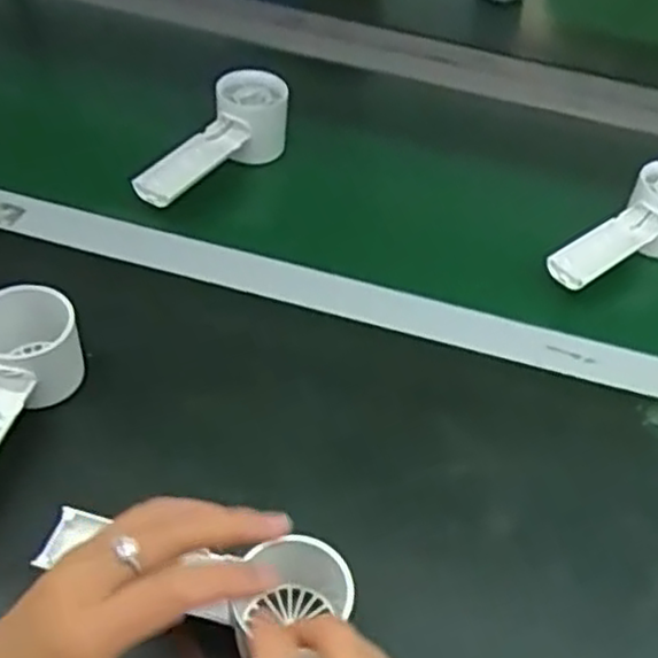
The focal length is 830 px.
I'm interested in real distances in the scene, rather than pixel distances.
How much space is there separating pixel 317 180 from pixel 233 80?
0.337 ft

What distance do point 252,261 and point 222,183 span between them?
121 millimetres

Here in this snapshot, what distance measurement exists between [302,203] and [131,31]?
280 mm

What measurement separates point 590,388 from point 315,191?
11.38 inches

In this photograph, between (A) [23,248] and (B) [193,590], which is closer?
(B) [193,590]

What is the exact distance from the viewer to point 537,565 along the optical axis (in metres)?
0.455

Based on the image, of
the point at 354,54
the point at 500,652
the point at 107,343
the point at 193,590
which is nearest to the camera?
the point at 193,590

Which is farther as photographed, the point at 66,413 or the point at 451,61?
the point at 451,61

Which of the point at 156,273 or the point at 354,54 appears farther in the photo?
the point at 354,54

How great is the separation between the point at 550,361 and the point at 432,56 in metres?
0.420

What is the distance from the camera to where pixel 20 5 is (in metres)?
0.823

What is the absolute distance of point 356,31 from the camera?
850 millimetres

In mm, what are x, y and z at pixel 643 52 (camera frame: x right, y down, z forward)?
(414, -364, 1085)

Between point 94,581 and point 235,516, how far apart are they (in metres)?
0.057

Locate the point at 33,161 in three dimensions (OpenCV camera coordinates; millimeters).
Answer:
(-285, -162, 817)

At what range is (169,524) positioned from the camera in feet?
1.053

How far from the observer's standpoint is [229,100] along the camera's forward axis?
0.656 metres

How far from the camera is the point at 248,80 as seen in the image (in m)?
0.673

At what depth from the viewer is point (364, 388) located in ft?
1.707

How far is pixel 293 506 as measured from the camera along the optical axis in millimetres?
488

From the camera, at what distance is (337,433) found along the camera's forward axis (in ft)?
1.655

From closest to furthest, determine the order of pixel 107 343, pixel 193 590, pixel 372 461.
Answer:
pixel 193 590
pixel 372 461
pixel 107 343

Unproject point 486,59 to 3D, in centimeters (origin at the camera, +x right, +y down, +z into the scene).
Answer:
(16.4, -28.1, 86.5)
